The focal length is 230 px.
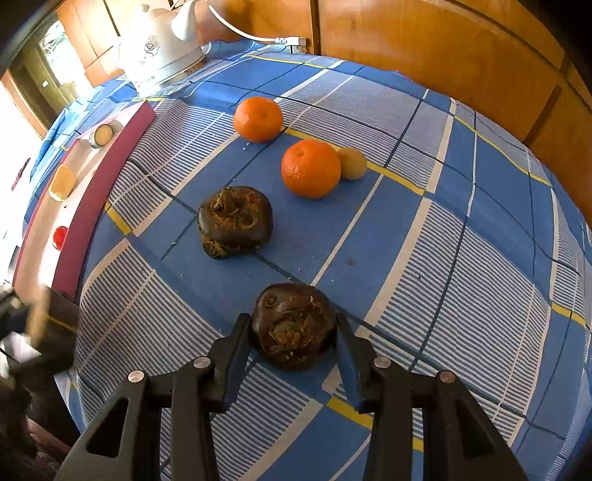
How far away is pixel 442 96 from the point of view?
196 millimetres

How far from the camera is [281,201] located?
152 mm

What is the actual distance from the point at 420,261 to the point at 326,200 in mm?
75

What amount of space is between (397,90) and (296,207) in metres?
0.22

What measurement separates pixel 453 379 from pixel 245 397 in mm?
103

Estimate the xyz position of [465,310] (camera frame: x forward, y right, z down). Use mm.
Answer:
(114, 113, 34)

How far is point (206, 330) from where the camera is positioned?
123mm

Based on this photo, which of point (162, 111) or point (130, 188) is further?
point (162, 111)

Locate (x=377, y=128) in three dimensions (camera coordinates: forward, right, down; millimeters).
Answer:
(174, 79, -120)

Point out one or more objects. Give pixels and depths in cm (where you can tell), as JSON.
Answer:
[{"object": "dark brown water chestnut", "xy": [294, 328]}, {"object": "small yellowish fruit", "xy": [352, 164], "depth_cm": 14.2}, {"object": "dark red side wall", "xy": [96, 200]}, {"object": "white electric kettle", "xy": [163, 44]}]

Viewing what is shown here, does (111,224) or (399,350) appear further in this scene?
(111,224)

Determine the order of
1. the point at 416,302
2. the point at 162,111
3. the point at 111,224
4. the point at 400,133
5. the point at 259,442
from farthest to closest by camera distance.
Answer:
the point at 162,111, the point at 400,133, the point at 111,224, the point at 416,302, the point at 259,442

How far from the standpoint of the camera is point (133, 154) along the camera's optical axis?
0.17 metres

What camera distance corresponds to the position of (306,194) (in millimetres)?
139

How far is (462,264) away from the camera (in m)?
0.12

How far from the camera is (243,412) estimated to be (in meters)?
0.10

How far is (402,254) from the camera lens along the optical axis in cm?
13.2

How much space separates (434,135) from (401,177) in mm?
85
